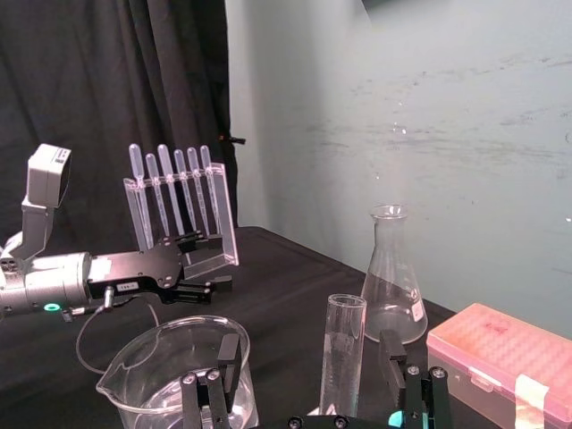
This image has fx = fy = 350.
closer to viewer the spot at pixel (325, 73) vs the spot at pixel (105, 327) ... the spot at pixel (105, 327)
shallower of the spot at pixel (294, 204) and the spot at pixel (252, 324) ... the spot at pixel (252, 324)
the spot at pixel (271, 71) z-depth ... 45 in
the spot at pixel (77, 268) depth ... 14 in
camera-to-spot at pixel (379, 230) distance ... 15 in
3D distance between the spot at pixel (271, 71) and the spot at pixel (325, 73) ... 11 in
